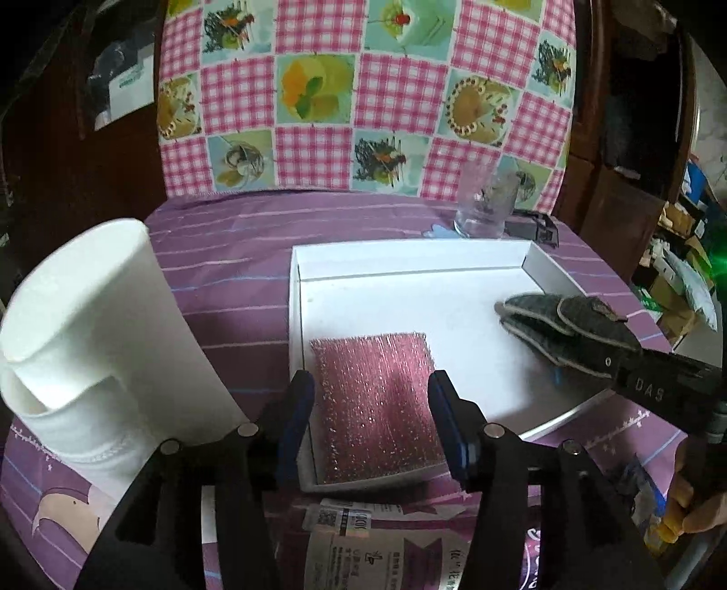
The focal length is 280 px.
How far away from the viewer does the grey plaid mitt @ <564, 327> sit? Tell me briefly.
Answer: About 17.2cm.
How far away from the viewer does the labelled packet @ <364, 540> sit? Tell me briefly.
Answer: About 7.2cm.
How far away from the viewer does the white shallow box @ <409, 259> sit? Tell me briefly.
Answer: About 26.7cm.
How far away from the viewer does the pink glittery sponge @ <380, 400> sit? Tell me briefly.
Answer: About 15.7cm.
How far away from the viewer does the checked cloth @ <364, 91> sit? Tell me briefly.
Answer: About 31.2cm.
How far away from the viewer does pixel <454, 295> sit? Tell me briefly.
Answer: About 25.6cm.
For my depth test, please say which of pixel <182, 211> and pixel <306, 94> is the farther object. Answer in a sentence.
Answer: Pixel <182, 211> is the farther one.
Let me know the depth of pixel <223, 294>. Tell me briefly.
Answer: Looks like 24.7cm.
